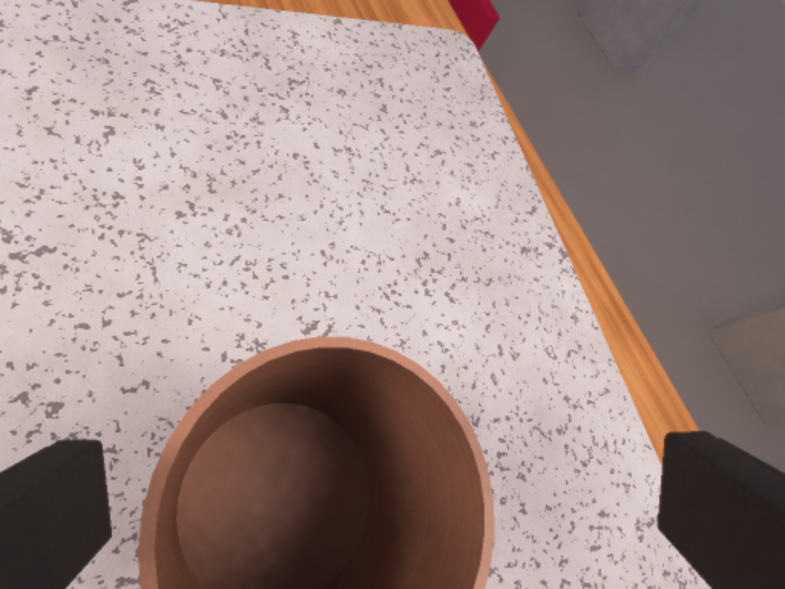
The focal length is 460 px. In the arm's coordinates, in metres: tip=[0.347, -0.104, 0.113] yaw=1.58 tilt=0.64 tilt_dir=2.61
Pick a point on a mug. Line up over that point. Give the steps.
Mug: at (321, 479)
Where the gripper would land if lowered vertically: (281, 485)
Gap right in the image ≈ 0.017 m
Gap up in the image ≈ 0.002 m
Image right, in the arm's axes = (cos(yaw), sin(yaw)) = (cos(1.58), sin(1.58)) = (-0.009, 1.000)
Image up, in the arm's axes = (-sin(yaw), cos(yaw)) = (-1.000, -0.009)
Move = gap right * image right + gap up * image up = 0.017 * (-0.009, 1.000) + 0.002 * (-1.000, -0.009) = (-0.002, 0.017) m
Target = tip + move = (0.347, -0.104) + (-0.002, 0.017) = (0.345, -0.087) m
Length of the move = sqrt((-0.002)^2 + 0.017^2) = 0.017 m
Lined up to begin with (within 0.02 m)? 0.017 < 0.02, so yes
